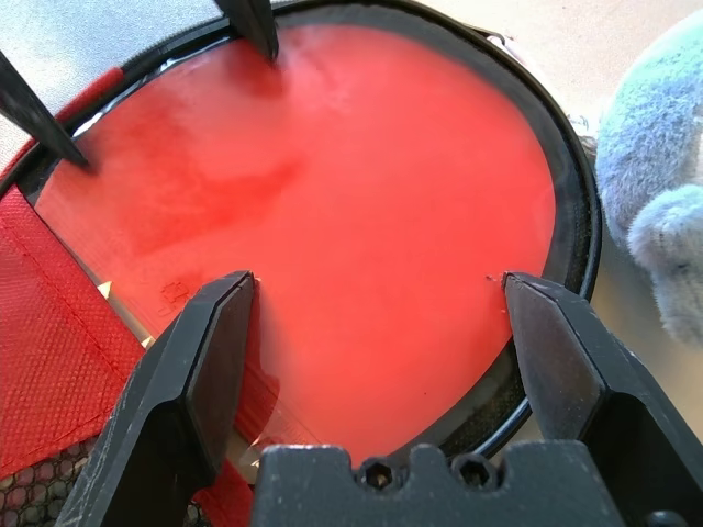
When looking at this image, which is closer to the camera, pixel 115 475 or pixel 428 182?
pixel 115 475

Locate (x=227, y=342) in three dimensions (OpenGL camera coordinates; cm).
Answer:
(-2.7, -1.8, -10.1)

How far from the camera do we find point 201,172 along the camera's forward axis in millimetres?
147

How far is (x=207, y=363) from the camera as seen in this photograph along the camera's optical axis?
3.42 inches

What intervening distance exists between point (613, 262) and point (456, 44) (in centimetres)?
10.5

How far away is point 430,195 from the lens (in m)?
0.146

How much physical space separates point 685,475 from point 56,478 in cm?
12.7

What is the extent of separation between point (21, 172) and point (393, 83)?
0.135m

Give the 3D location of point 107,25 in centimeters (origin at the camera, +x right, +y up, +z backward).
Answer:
(-10.2, 10.2, -18.4)

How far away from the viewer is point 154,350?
87 millimetres

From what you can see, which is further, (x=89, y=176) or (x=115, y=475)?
(x=89, y=176)

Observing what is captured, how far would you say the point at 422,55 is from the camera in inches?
6.88

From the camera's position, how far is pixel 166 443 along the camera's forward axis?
0.247ft

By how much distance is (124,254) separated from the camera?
0.132 metres

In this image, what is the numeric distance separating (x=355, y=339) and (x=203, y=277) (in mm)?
49

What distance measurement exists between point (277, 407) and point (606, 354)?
7.9 cm

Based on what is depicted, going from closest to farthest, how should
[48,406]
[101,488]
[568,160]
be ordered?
[101,488] → [48,406] → [568,160]

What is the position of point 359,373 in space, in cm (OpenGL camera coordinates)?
(0.4, -3.0, -11.9)

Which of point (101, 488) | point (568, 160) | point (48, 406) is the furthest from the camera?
point (568, 160)

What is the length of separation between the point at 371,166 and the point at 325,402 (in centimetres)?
8.1

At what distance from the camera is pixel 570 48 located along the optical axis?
175 millimetres

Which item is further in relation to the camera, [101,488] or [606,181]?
[606,181]

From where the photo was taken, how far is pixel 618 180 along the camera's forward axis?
12.1cm
